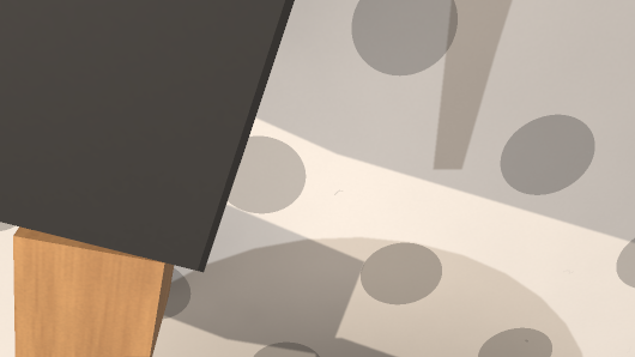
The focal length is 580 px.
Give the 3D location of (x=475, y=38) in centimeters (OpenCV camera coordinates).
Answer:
(3.4, -3.0, 12.4)

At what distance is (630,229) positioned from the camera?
0.153 m

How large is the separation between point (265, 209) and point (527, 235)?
6.9cm

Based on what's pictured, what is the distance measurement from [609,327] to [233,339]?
0.110 meters

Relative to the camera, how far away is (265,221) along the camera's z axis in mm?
148

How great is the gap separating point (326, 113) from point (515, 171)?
0.161ft

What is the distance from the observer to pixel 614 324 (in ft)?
0.562

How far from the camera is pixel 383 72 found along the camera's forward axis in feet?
0.418

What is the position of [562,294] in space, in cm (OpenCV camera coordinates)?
(6.9, 3.2, 16.4)

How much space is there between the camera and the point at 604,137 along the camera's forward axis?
138 mm

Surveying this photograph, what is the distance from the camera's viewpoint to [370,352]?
0.175m

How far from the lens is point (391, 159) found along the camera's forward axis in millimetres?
140

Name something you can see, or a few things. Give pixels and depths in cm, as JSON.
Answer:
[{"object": "block", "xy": [86, 304], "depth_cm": 12.4}]

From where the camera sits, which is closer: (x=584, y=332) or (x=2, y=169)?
(x=2, y=169)

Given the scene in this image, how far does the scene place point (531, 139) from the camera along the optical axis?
138mm
